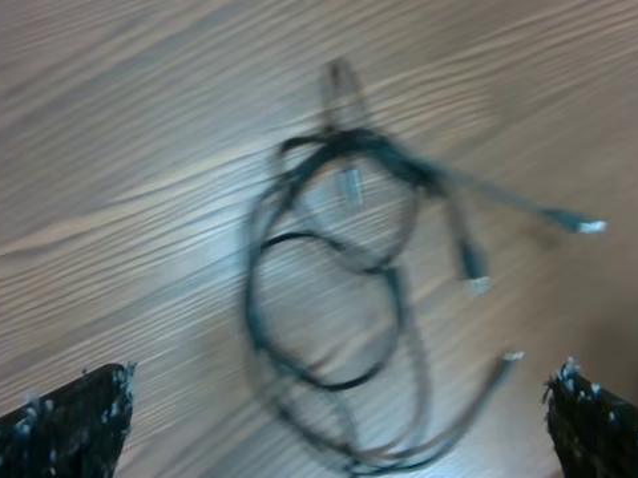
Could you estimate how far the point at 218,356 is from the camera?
0.315m

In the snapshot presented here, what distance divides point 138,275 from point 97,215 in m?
0.052

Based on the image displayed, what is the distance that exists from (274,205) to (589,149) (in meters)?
0.279

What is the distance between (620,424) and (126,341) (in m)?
0.306

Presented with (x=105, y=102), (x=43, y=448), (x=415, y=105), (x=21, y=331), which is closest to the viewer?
(x=43, y=448)

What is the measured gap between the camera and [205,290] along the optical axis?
319 mm

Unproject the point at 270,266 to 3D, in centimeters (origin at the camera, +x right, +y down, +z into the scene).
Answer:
(-3.5, 2.0, 32.5)

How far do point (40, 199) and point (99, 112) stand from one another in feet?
0.244

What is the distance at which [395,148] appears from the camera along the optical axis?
34.5 cm

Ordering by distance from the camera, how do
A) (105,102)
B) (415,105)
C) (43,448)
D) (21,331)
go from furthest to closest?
(415,105)
(105,102)
(21,331)
(43,448)

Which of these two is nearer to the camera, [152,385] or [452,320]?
[152,385]

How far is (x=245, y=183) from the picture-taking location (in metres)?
0.329

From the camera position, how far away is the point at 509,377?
33.6cm

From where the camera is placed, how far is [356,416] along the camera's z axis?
32.1 cm

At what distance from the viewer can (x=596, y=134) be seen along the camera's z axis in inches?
14.41

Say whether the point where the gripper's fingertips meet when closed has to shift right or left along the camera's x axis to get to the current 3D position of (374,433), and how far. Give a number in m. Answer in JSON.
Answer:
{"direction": "right", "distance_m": 0.036}

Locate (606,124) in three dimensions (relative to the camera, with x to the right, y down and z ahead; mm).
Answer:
(258, -103, 368)

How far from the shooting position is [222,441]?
0.310 m

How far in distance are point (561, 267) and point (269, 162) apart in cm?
25.6

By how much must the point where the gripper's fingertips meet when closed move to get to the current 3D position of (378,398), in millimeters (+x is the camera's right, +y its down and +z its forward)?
(40, 87, 229)

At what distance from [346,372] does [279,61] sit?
0.806 feet

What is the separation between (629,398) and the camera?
34.5 cm

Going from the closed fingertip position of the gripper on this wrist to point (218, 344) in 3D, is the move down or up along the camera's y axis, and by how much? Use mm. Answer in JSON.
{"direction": "down", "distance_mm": 42}

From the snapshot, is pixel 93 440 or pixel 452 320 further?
pixel 452 320

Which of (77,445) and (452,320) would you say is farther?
(452,320)

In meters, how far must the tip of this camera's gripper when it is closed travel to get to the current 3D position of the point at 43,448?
0.055

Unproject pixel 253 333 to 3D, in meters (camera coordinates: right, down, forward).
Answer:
(-0.047, 0.069, 0.319)
